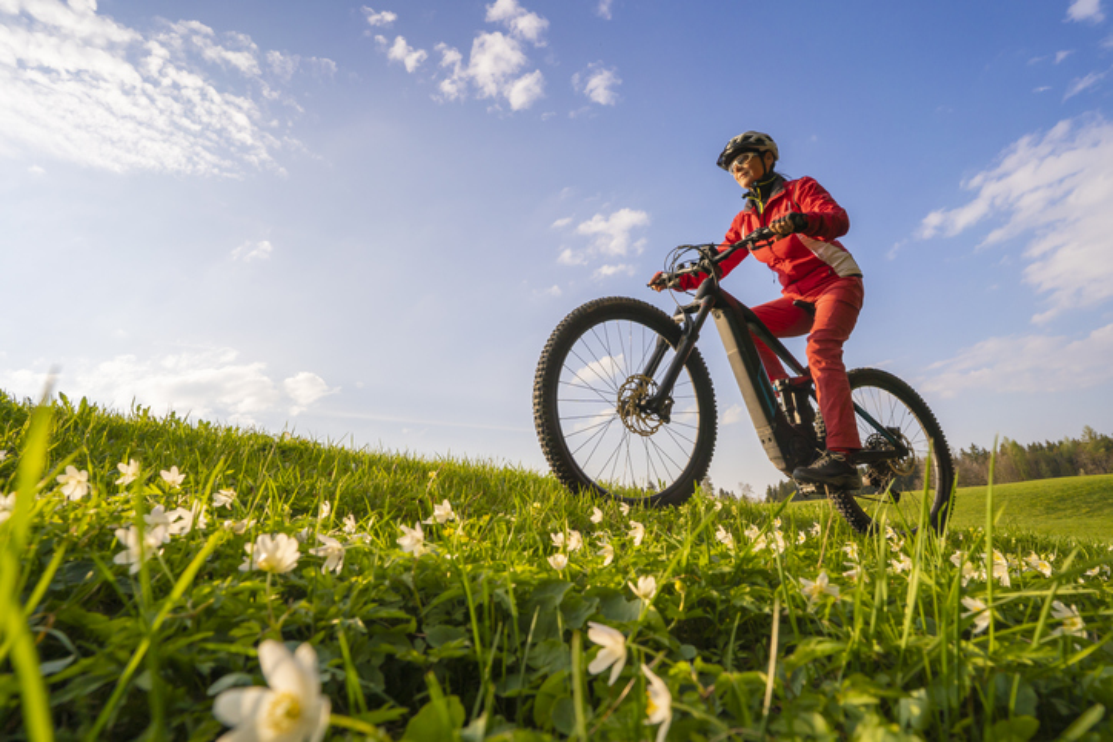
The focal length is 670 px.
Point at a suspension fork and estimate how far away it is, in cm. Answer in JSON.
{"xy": [677, 361], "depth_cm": 256.5}
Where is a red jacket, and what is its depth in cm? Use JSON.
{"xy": [795, 249], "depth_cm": 283.7}
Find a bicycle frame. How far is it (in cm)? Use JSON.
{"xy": [750, 380], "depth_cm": 265.5}
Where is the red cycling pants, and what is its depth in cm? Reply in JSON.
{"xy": [821, 351], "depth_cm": 261.8}
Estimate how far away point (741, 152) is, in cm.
289.6
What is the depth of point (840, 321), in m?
2.67
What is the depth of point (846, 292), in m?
2.69
